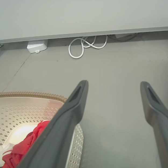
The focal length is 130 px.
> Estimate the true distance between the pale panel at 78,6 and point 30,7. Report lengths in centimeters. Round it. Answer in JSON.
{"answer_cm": 21}
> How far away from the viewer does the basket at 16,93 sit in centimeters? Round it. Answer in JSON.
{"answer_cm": 37}
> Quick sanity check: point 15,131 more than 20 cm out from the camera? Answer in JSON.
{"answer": true}
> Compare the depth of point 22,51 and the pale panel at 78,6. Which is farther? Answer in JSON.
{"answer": "point 22,51"}
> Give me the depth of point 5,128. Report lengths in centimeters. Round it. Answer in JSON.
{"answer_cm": 46}
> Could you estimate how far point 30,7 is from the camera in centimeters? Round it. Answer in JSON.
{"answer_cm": 58}
